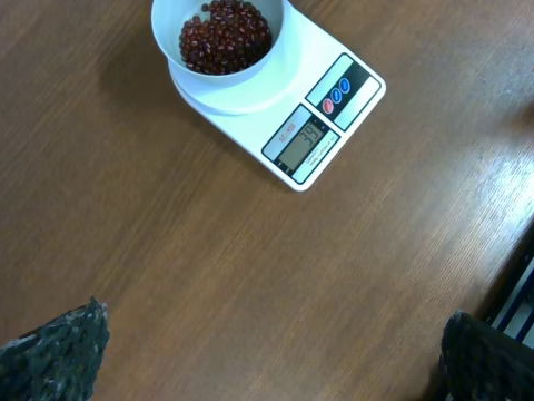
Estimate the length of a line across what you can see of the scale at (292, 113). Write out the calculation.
True size ~ 15.1 cm
Opposite edges: (229, 136), (317, 27)
Size in pixels = sqrt((317 - 229)**2 + (136 - 27)**2) = 140 px
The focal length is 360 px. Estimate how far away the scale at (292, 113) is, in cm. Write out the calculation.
Depth = focal length * true size / size in pixels = 360 * 15.1 / 140 = 38.8 cm
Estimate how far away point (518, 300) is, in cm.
35.8
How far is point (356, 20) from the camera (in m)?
0.41
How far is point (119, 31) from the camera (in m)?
0.41
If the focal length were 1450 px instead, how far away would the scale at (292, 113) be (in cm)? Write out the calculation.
Depth = focal length * true size / size in pixels = 1450 * 15.1 / 140 = 156.4 cm
